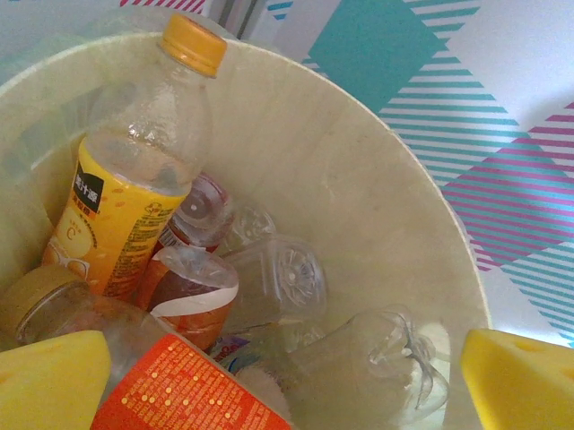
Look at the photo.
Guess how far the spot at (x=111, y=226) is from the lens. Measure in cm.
Approx. 18.2 centimeters.
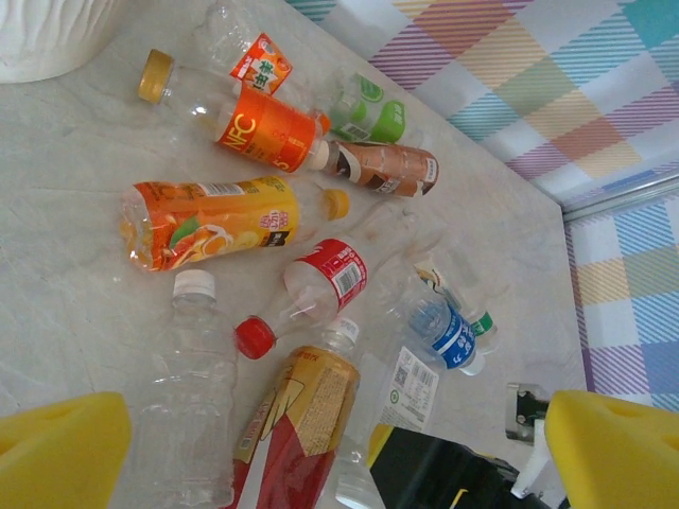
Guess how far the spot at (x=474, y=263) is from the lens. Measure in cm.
Approx. 61.5 centimeters.
